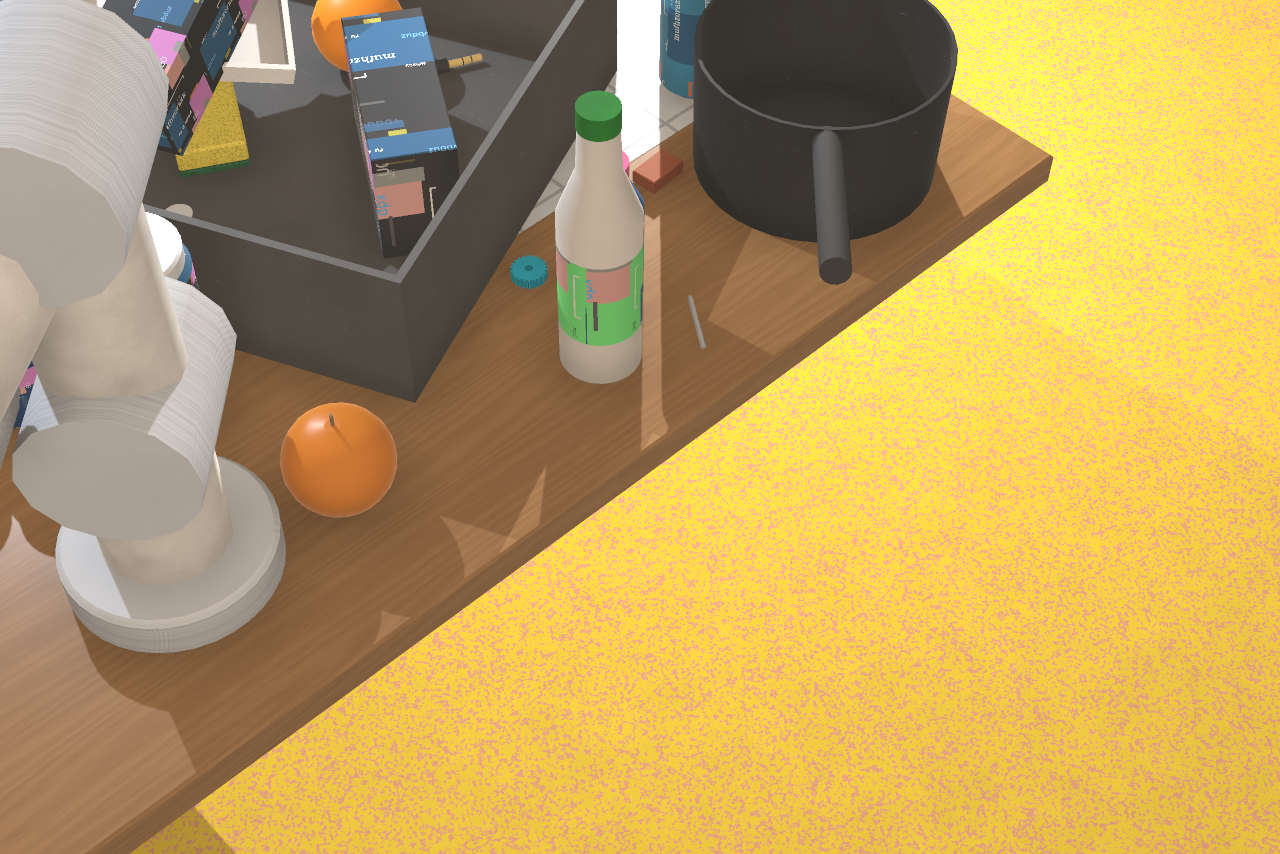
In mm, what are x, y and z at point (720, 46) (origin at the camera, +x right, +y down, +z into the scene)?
(64, -304, 1474)

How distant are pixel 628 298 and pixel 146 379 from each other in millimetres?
364

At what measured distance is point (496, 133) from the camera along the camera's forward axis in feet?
4.336

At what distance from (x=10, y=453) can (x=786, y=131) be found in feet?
1.951

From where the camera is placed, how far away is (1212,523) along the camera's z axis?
7.084 feet

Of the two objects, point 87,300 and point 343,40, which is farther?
point 343,40

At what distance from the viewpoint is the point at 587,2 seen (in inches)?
56.38

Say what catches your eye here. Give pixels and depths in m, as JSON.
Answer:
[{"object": "box", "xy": [400, 123], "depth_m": 1.354}, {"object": "block", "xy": [657, 171], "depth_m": 1.458}]

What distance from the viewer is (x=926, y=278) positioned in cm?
241.7

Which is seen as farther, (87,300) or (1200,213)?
(1200,213)

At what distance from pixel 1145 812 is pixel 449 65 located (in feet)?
3.432

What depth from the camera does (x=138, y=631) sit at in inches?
45.40

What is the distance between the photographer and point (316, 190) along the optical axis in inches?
57.20

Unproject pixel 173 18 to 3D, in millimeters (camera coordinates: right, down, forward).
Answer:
(-342, -299, 1354)

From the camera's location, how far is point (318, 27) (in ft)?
4.928

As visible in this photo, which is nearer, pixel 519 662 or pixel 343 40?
pixel 343 40

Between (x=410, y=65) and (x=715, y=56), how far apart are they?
24.7 centimetres

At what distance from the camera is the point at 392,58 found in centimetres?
140.3
